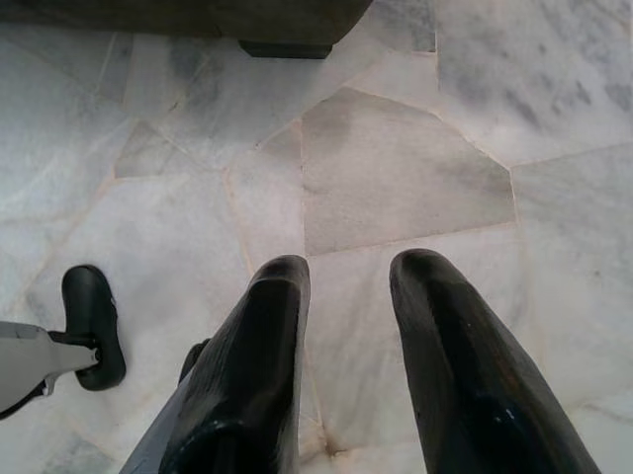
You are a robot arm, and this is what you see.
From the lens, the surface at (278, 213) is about 634 millimeters away.
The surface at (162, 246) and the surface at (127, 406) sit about 259 millimeters from each other.
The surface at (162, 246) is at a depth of 630 millimeters.
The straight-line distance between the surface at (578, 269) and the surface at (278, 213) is 494 millimeters.
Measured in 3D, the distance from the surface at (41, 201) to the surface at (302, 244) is 417 millimeters.
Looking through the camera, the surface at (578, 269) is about 647 millimeters away.
